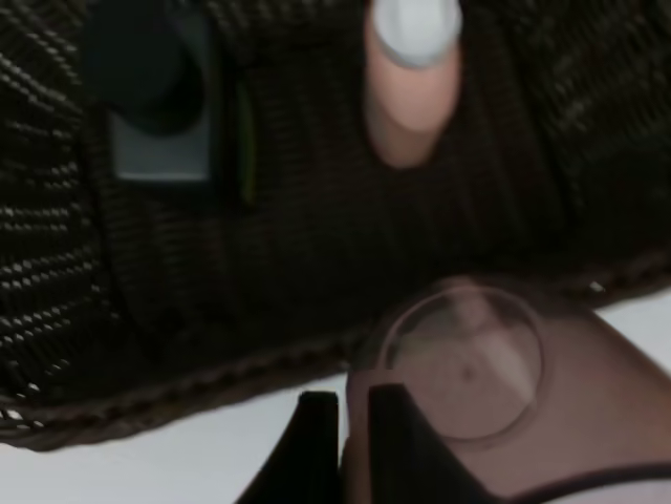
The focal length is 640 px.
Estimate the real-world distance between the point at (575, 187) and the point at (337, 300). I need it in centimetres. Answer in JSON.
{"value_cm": 13.1}
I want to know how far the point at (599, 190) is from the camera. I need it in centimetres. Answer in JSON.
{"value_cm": 30.2}
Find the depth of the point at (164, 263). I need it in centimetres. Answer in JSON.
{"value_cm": 32.8}
